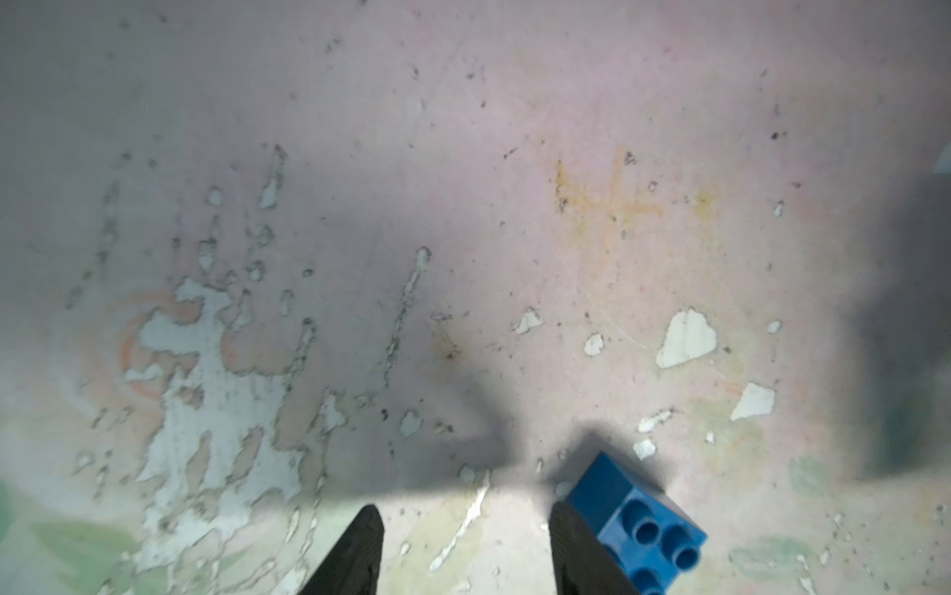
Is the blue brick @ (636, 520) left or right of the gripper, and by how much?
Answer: 0.048 meters to the right, roughly.
